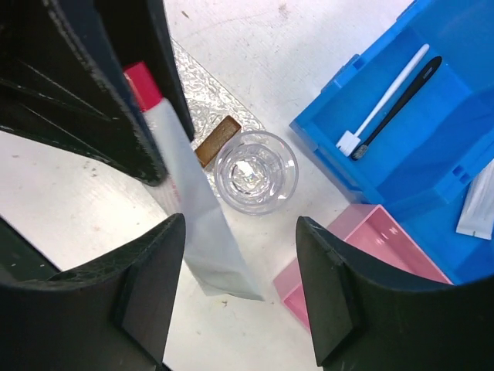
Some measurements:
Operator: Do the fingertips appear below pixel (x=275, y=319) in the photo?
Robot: no
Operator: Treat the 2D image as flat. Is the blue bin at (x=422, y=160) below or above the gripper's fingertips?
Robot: above
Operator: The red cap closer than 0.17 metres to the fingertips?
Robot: yes
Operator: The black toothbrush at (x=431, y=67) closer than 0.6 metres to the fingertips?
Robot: yes
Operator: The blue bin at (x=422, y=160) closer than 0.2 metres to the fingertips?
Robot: no
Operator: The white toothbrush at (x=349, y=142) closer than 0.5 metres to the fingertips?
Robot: yes
